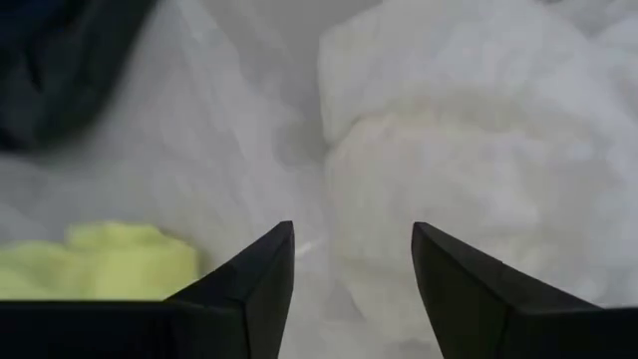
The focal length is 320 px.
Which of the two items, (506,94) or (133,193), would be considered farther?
(133,193)

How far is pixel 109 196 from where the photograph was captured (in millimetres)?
303

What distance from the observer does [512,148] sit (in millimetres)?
142

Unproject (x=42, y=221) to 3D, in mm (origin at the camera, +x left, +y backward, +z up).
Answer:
(271, -313, -40)

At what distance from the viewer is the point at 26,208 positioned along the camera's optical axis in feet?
1.053

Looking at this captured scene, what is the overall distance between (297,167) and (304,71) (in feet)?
0.294

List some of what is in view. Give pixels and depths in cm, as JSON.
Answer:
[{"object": "white cloth", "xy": [469, 139], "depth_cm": 15.0}]

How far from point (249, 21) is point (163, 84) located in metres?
0.106

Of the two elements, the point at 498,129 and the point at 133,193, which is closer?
the point at 498,129

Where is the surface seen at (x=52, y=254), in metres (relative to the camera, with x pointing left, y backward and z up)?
(0.192, -0.230, -0.053)

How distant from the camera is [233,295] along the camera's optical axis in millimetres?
61

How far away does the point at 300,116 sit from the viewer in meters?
0.281

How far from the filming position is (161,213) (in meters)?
0.285

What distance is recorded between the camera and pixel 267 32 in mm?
311

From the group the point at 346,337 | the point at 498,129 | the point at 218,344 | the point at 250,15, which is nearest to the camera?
the point at 218,344

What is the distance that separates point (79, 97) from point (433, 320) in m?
0.384

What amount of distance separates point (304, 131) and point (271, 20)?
124 millimetres

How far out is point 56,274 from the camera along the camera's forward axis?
221 millimetres
